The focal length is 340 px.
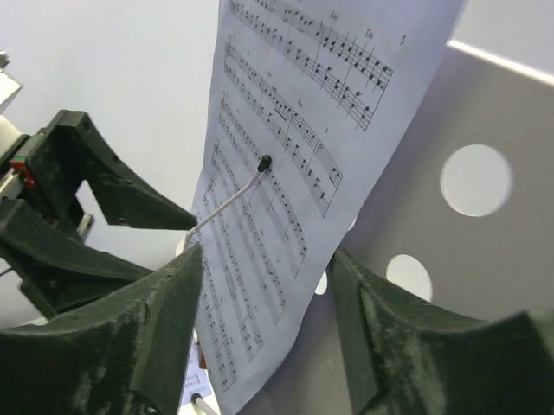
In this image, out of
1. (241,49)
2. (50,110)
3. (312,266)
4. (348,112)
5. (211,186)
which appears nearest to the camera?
(348,112)

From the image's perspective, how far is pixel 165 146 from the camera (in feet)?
2.551

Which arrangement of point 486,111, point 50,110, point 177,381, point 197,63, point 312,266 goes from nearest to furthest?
point 486,111 → point 177,381 → point 312,266 → point 50,110 → point 197,63

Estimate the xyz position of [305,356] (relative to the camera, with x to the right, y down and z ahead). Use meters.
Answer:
(0.014, 0.078, 0.179)

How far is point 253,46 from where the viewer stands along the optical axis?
21.3cm

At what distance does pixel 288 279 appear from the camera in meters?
0.180

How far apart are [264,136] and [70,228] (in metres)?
0.161

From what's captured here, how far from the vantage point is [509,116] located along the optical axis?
0.281 ft

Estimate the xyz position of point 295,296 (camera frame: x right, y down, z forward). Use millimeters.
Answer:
(8, 45, 175)

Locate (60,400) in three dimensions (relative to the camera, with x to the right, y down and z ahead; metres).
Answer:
(-0.038, 0.033, 0.058)

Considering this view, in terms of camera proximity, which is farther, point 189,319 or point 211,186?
point 211,186

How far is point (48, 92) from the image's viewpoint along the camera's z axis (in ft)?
1.914

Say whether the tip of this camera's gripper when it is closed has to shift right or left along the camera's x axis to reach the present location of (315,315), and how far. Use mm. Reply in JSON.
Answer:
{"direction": "right", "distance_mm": 24}

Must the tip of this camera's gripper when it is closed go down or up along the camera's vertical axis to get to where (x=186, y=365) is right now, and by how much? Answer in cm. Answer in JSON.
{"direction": "down", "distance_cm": 3.7}

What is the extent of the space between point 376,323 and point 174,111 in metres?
0.752

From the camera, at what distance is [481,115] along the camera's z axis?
92 millimetres

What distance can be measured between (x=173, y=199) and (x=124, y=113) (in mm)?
255

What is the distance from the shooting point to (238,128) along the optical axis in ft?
0.782

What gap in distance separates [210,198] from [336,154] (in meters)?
0.170

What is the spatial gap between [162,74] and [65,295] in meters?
0.590

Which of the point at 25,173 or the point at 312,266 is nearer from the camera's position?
the point at 312,266

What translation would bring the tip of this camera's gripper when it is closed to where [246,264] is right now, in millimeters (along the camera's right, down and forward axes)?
(-16, 17, 79)

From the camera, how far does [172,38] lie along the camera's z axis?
66.3cm

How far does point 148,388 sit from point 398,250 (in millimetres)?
88

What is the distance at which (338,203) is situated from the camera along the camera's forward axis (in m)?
0.142

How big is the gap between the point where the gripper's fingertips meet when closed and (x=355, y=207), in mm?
44
